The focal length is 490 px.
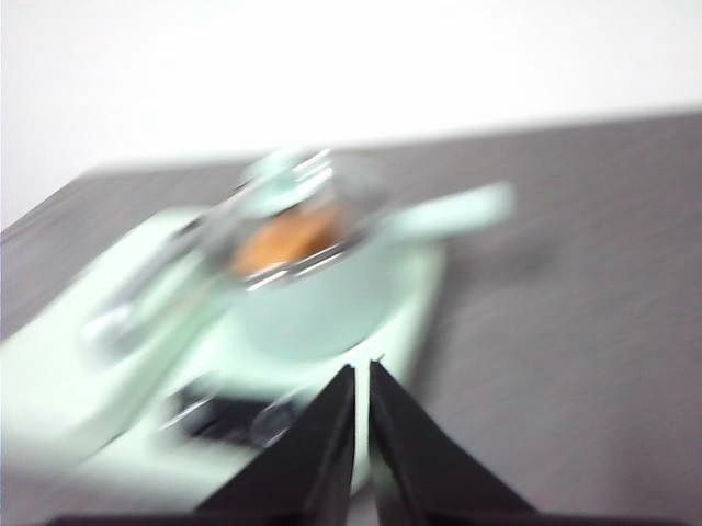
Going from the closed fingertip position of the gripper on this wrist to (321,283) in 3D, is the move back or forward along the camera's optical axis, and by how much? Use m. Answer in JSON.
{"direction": "forward", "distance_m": 0.212}

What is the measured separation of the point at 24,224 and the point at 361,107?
2.095 feet

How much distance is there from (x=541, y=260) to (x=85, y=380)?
1.350ft

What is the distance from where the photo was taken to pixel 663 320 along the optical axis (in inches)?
15.60

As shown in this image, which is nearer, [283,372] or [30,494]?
[283,372]

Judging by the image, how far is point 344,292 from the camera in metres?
0.35

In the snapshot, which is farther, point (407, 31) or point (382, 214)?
point (407, 31)

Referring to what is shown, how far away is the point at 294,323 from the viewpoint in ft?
1.15

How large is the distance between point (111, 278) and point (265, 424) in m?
0.25

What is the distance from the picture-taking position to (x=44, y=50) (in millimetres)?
887

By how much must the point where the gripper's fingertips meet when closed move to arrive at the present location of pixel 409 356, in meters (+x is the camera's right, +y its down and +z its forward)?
(0.037, 0.043, 0.254)

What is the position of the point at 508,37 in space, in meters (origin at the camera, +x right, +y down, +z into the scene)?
(0.195, -0.294, 0.653)

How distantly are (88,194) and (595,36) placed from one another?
0.87 m

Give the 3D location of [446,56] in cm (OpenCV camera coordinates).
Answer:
(12.1, -28.6, 69.1)

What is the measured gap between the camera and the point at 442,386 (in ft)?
1.31

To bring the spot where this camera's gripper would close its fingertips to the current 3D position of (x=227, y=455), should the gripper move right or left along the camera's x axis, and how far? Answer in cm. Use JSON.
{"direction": "left", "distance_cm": 8.9}

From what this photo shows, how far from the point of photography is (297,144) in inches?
33.59

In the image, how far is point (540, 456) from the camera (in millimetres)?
335

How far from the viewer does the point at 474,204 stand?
37.2 cm

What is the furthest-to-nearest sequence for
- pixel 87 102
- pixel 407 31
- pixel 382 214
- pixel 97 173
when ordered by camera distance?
pixel 97 173
pixel 87 102
pixel 407 31
pixel 382 214

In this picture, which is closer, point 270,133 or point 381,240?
point 381,240

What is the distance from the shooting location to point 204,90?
84.3 centimetres

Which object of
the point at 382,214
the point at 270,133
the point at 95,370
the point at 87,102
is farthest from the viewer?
the point at 87,102

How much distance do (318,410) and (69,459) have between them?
37.7 cm

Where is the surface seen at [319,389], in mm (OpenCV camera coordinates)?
(-29, 92, 356)

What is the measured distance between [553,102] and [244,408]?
1.915ft

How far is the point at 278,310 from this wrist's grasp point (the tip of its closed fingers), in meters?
0.23
